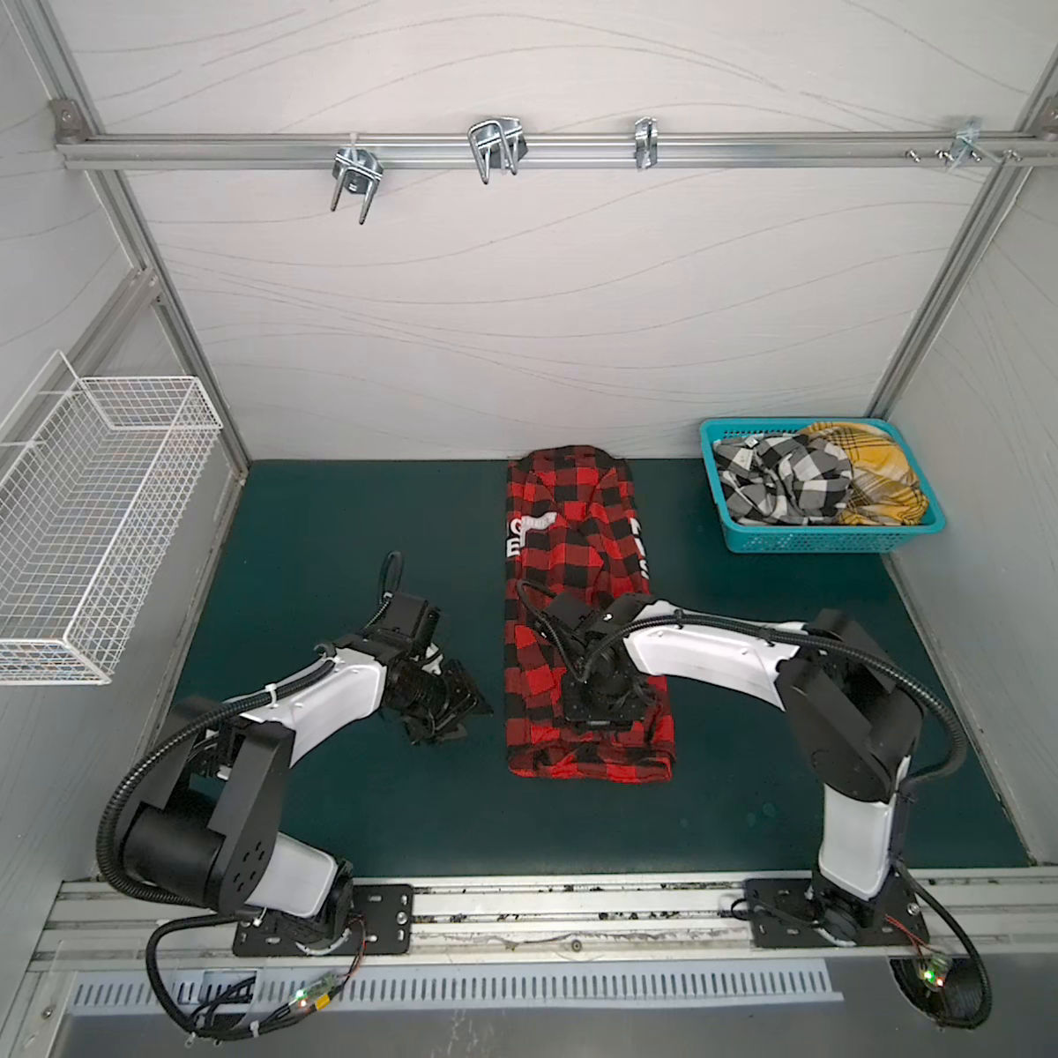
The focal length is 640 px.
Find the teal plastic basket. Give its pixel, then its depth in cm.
(713, 429), 117.1 cm
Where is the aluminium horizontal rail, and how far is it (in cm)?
(65, 154), 80.0 cm
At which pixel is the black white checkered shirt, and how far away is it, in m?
(777, 477), 1.115 m
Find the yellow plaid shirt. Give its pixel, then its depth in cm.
(885, 488), 105.2 cm
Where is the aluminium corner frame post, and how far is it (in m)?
(112, 187), 0.857 m
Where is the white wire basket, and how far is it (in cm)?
(55, 560), 70.0 cm
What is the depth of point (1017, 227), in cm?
90.2
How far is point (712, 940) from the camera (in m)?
0.75
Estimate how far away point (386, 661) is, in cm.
65.4
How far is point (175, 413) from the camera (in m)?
0.73
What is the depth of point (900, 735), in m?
0.51
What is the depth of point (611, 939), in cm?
74.1
